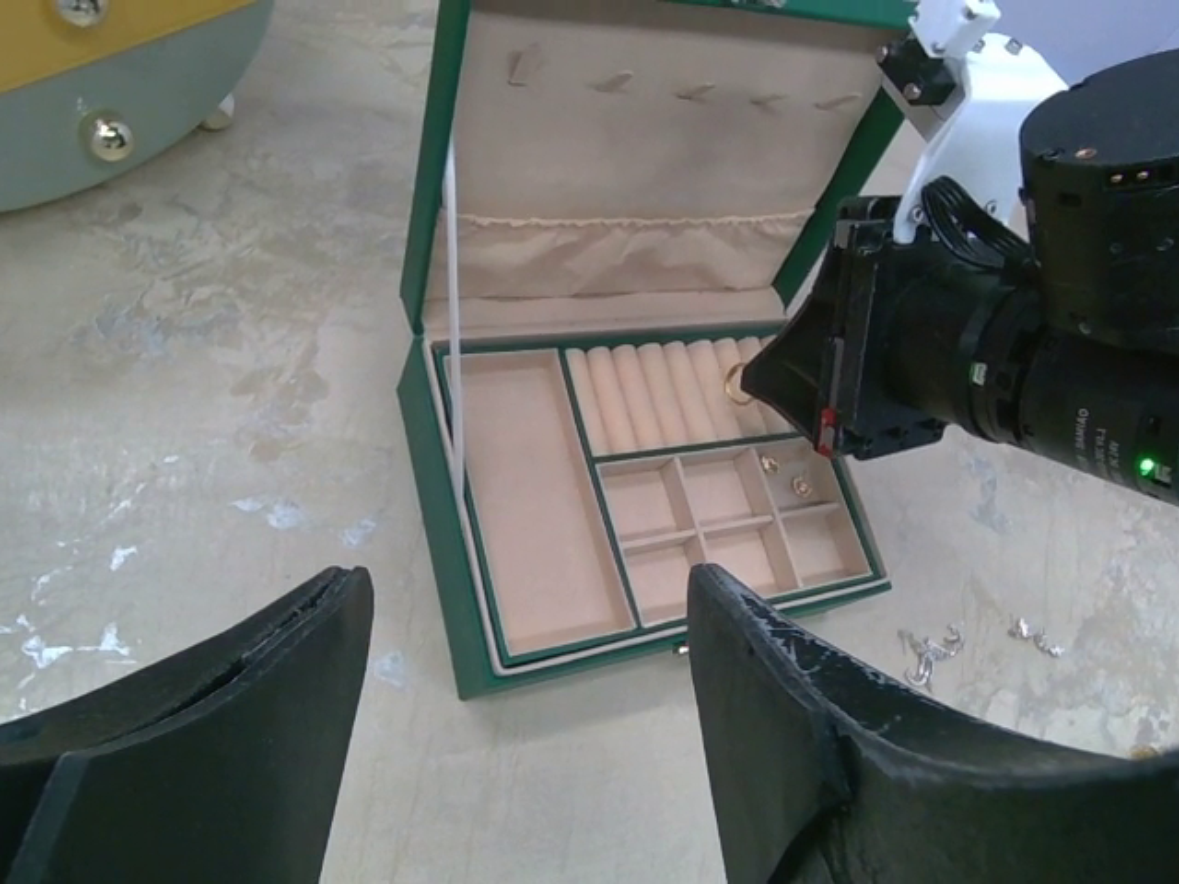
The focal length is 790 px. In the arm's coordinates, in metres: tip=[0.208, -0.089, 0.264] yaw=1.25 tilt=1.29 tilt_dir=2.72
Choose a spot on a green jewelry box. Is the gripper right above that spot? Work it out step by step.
Green jewelry box: pixel (656, 133)
Where the gripper would land: (379, 727)
Offset right in the image ≈ 0.083 m
Offset up in the image ≈ 0.244 m
Image right, in the arm's axes = (cos(yaw), sin(yaw)) = (cos(1.25), sin(1.25)) = (0.315, 0.949)
Image up, in the arm's axes = (-sin(yaw), cos(yaw)) = (-0.949, 0.315)
Move = offset right * image right + offset up * image up = 0.083 * (0.315, 0.949) + 0.244 * (-0.949, 0.315) = (-0.205, 0.156) m
Goal = tip + move = (0.208, -0.089) + (-0.205, 0.156) = (0.003, 0.067) m
Distance to move = sqrt((-0.205)^2 + 0.156^2) = 0.258 m
Lined up (within 0.02 m)? 0.258 >= 0.02, so no
